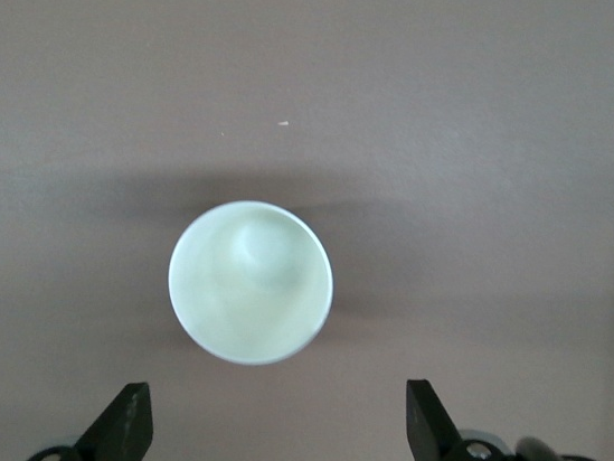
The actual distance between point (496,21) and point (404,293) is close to 17.3 cm.
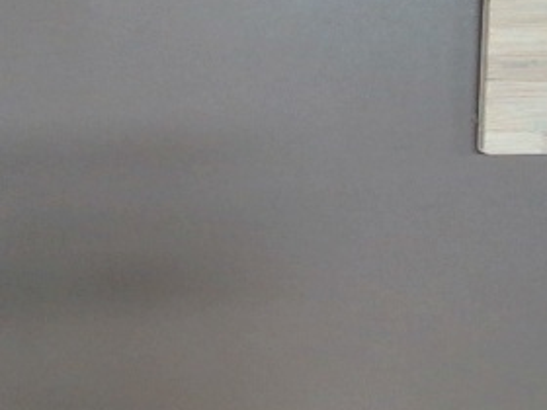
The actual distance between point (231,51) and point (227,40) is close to 0.9 cm.
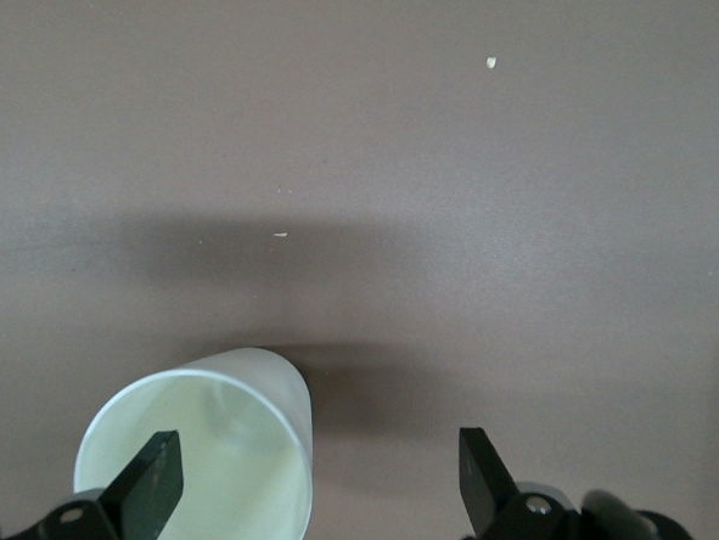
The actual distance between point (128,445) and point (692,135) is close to 26.9 cm.
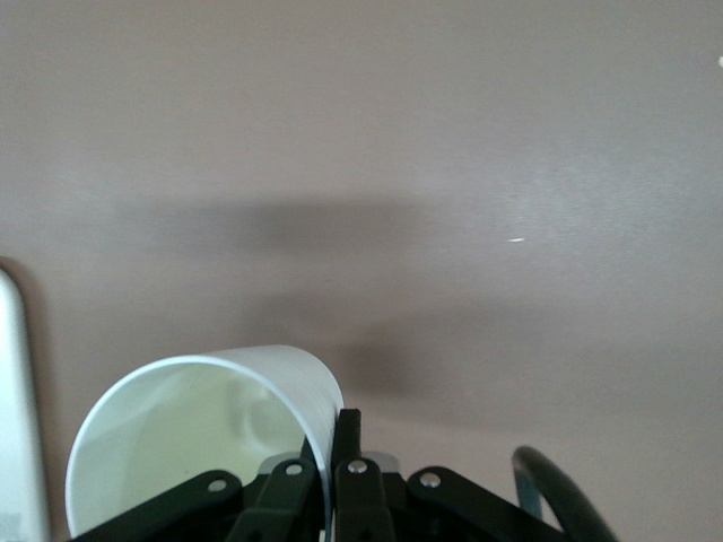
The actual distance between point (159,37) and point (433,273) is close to 20.4 cm.
